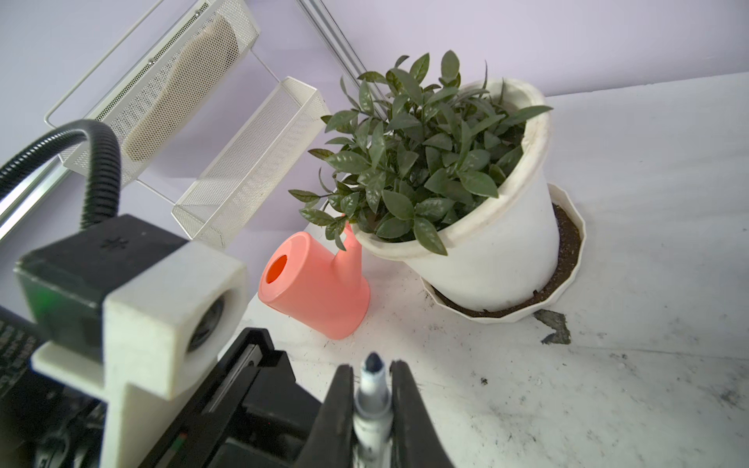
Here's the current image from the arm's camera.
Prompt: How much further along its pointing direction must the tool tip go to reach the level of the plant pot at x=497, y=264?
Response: about 3.9 inches

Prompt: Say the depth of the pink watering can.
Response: about 12.0 inches

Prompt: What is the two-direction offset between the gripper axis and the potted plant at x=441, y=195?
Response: right 1.8 inches and up 1.2 inches

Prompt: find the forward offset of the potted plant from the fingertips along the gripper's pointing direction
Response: about 3.6 inches

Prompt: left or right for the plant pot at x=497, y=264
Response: right

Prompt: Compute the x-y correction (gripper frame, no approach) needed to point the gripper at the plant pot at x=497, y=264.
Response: right 3.8 inches and down 0.9 inches

